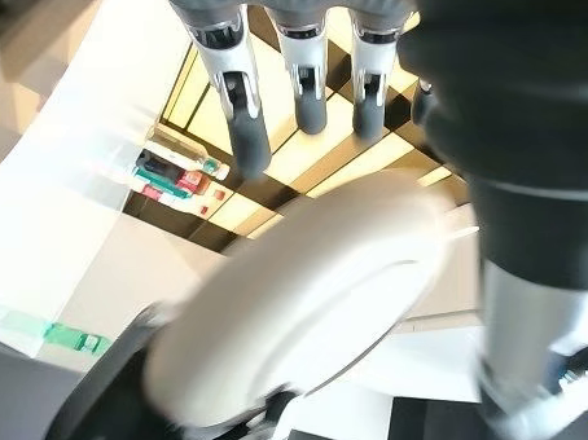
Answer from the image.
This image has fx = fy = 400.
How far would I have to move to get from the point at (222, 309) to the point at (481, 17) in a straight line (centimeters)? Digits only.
17.9
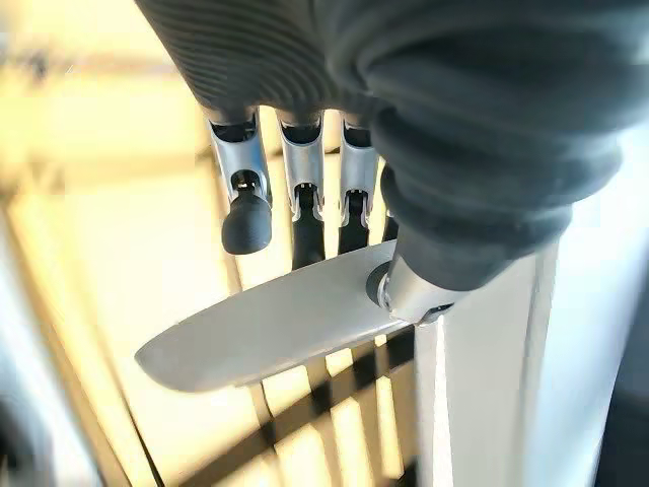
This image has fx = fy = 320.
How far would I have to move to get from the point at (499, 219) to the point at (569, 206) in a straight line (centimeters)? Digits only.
1.6
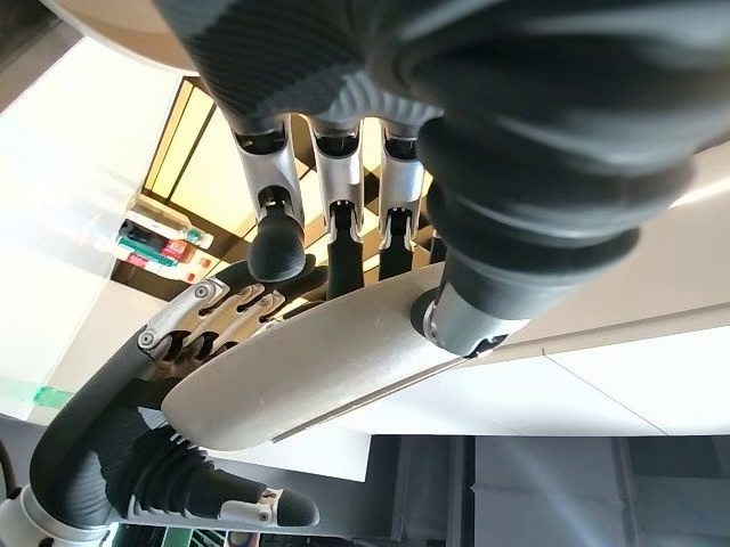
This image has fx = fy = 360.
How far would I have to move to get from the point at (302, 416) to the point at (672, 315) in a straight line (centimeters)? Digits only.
60.4
